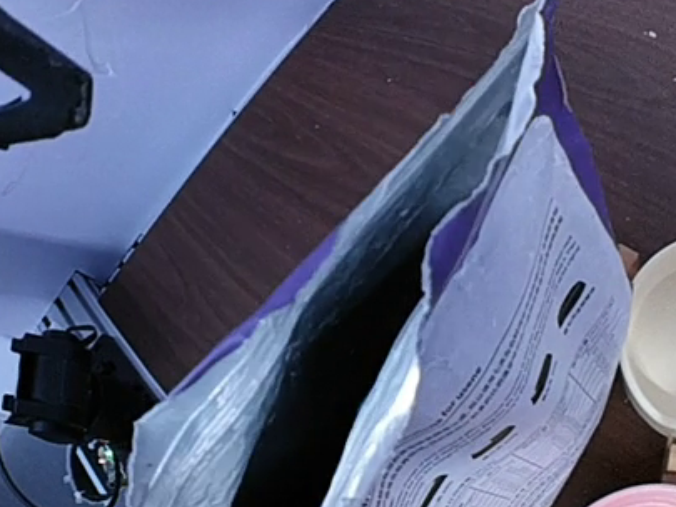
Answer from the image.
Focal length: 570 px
Tell me how far into the scene point (249, 312) sits, measured from the camera. (in centimetres) No need to be exact.
About 50 centimeters
What distance separates point (603, 471) from the camera (centimetres)? No need to be exact.
About 32 centimeters
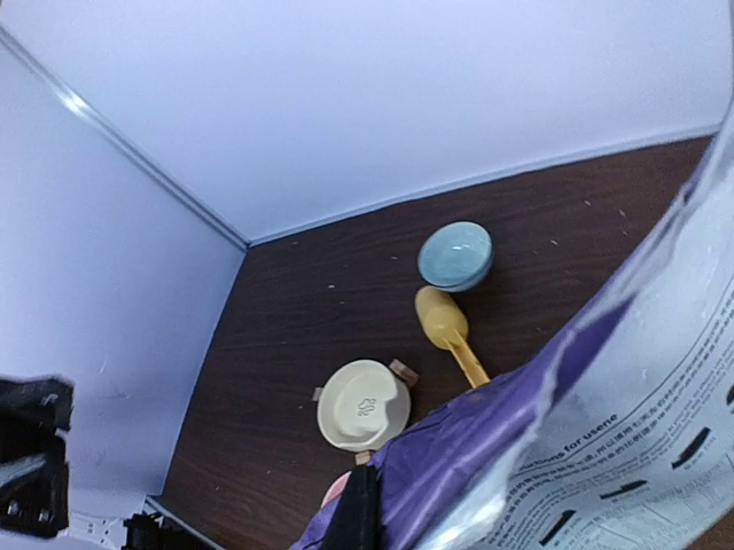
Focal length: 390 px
Tell me how far into the scene point (184, 120) sits, measured from the camera. (in centimetres) No need to be exact.
About 73 centimeters
What distance separates point (512, 328) from the camera (centimetres)? No need to be exact.
About 49 centimeters
